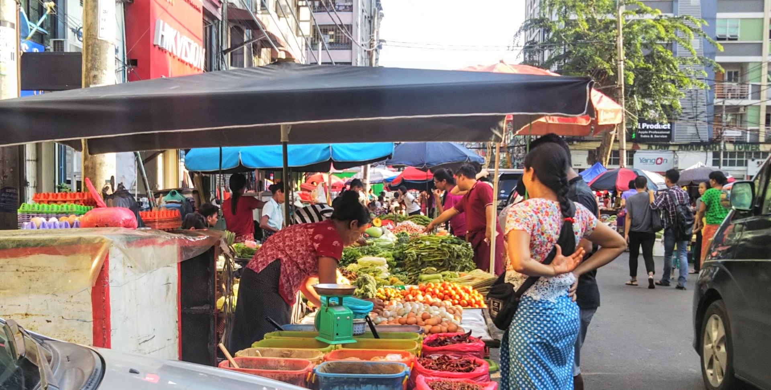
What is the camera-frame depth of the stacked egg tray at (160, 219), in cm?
501.2
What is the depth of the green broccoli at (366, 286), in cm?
718.4
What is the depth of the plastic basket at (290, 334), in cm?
429.3
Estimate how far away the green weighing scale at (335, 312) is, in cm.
397.1
